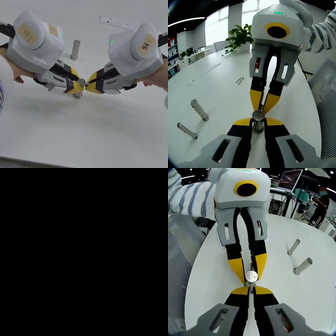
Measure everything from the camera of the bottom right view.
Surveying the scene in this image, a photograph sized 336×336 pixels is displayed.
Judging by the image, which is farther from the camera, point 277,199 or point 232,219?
point 277,199

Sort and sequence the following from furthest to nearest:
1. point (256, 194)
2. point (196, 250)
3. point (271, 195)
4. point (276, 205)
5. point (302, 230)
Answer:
point (276, 205) > point (271, 195) > point (302, 230) > point (196, 250) > point (256, 194)

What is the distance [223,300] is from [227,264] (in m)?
0.10

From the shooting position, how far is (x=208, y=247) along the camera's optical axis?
0.699 feet

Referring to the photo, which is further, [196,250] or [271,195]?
[271,195]

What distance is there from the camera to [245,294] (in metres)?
0.08

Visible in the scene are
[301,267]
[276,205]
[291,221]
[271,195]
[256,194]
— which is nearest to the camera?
[256,194]

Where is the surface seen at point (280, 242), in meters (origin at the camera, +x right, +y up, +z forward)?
(0.106, 0.034, 0.259)

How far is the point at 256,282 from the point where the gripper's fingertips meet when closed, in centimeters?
4.6

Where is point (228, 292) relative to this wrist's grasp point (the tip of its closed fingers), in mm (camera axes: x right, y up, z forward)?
(-48, -26, 20)

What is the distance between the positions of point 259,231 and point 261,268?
61mm

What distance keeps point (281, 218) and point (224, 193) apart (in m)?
0.42

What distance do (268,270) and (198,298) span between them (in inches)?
7.75

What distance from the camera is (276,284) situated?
0.547ft

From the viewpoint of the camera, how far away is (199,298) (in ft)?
0.39

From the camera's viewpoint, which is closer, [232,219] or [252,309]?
[232,219]

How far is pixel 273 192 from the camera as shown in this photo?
16.30 inches

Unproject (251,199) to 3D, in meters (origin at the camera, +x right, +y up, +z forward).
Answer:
(0.000, 0.074, 0.085)

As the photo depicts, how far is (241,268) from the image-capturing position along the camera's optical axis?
109 mm

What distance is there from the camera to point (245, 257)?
20.6 cm

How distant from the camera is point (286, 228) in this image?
332 millimetres

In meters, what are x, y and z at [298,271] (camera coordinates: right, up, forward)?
(0.131, -0.052, 0.173)

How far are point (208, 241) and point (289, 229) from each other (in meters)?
0.37

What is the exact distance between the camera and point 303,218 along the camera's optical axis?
1.73 metres

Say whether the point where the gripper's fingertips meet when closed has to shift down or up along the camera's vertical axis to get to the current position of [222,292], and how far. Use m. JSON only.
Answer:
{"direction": "down", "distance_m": 0.028}

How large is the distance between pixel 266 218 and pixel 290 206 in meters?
1.77

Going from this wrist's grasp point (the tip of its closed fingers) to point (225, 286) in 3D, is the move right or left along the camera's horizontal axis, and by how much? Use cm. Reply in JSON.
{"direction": "left", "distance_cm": 5.6}
